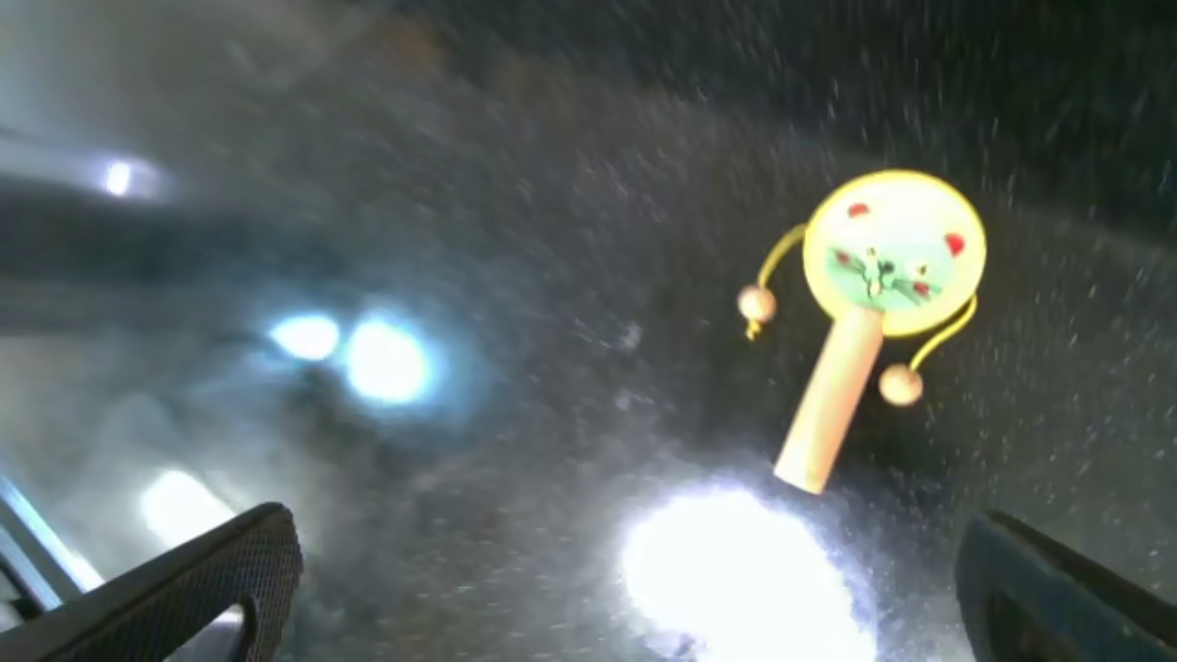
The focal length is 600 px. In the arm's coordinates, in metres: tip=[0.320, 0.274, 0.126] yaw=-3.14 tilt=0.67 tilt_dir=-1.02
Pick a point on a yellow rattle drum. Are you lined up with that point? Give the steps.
Yellow rattle drum: at (865, 304)
Where the gripper would land if lowered straight down: (714, 449)
Offset right in the picture ≈ 0.046 m
Offset up in the picture ≈ 0.046 m
Picture right, in the arm's axes = (cos(yaw), sin(yaw)) = (cos(-3.14), sin(-3.14)) = (-1.000, -0.002)
Picture up, in the arm's axes = (-sin(yaw), cos(yaw)) = (0.002, -1.000)
Move = offset right × picture right + offset up × picture up = 0.046 × (-1.000, -0.002) + 0.046 × (0.002, -1.000) = (-0.046, -0.046) m
Target = tip + move = (0.320, 0.274) + (-0.046, -0.046) = (0.274, 0.228) m
Length of the move = √((-0.046)² + (-0.046)²) = 0.065 m
Lined up (within 0.02 m)? 0.065 ≥ 0.02, so no
